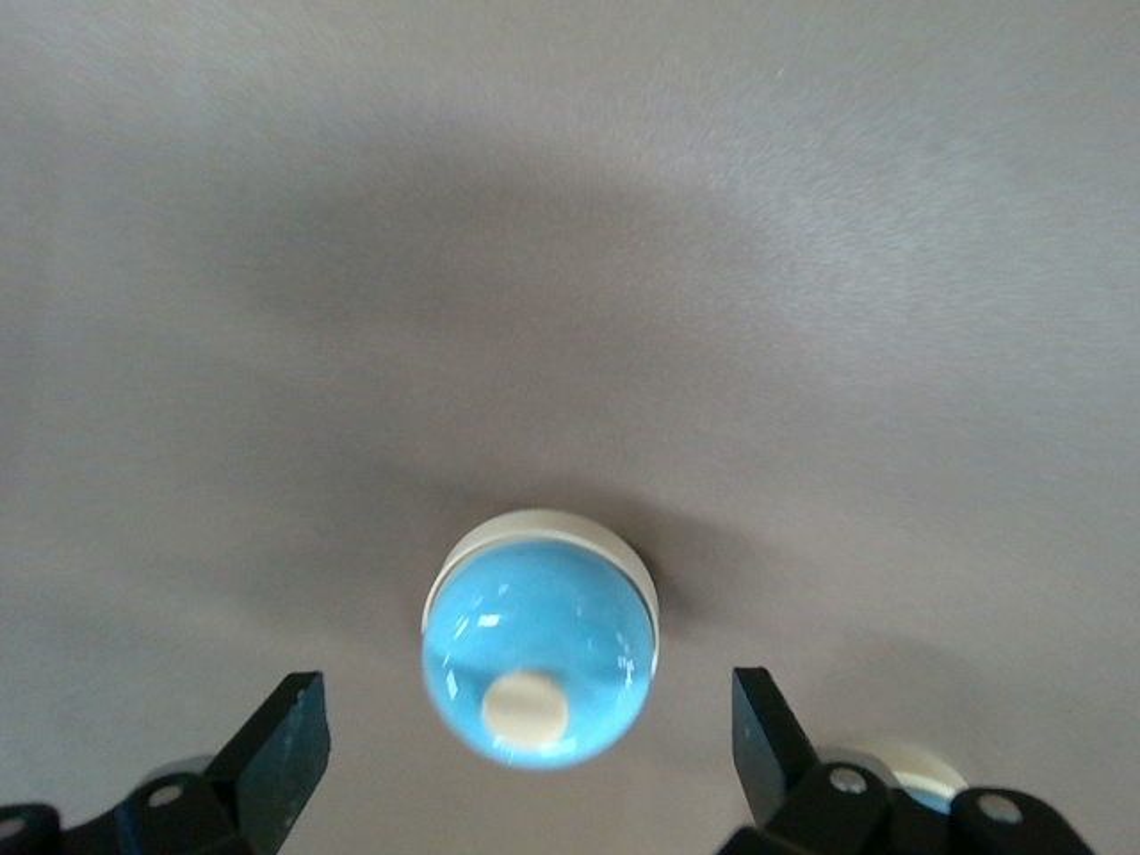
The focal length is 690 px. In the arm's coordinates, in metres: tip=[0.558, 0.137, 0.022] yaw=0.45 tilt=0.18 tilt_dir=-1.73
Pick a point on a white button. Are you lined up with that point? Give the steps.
White button: at (528, 704)
Where the gripper would land: (528, 681)
Gap right in the image ≈ 0.002 m
Gap up in the image ≈ 0.004 m
Image right, in the arm's axes = (cos(yaw), sin(yaw)) = (cos(0.45), sin(0.45)) = (0.900, 0.435)
Image up, in the arm's axes = (-sin(yaw), cos(yaw)) = (-0.435, 0.900)
Move = gap right × image right + gap up × image up = 0.002 × (0.900, 0.435) + 0.004 × (-0.435, 0.900) = (0.000, 0.004) m
Target = tip + move = (0.558, 0.137) + (0.000, 0.004) = (0.558, 0.141) m
Distance to move = √(0.000² + 0.004²) = 0.004 m
Lined up (within 0.02 m)? 0.004 < 0.02, so yes
